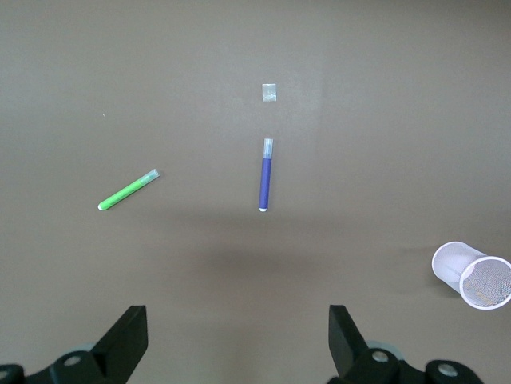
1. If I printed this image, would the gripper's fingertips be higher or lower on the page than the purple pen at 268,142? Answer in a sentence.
The gripper's fingertips are lower in the image.
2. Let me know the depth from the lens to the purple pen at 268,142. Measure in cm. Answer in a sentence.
As far as I can tell, the purple pen at 268,142 is 55.6 cm from the camera.
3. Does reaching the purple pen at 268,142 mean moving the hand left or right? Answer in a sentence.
Measured against the claw, the purple pen at 268,142 lies right.
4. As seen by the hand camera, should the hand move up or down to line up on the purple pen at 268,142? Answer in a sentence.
Pointing the TCP at the purple pen at 268,142 means moving it in the image up.
